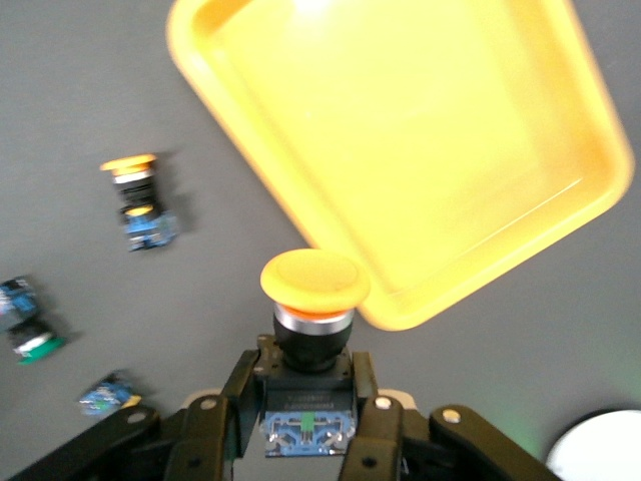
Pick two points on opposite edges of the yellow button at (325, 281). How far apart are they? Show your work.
Actual size ≈ 4.0 cm
Opposite edges: (260, 281), (368, 281)
Size in the image = 368 - 260 = 108 px
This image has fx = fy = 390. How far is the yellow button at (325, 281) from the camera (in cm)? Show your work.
Depth = focal length × actual size / size in the image = 390 × 4.0 / 108 = 14.4 cm
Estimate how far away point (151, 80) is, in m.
0.318
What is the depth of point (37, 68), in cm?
31.2
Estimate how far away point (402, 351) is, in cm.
41.5
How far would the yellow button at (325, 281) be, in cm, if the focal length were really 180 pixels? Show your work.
Depth = focal length × actual size / size in the image = 180 × 4.0 / 108 = 6.7 cm
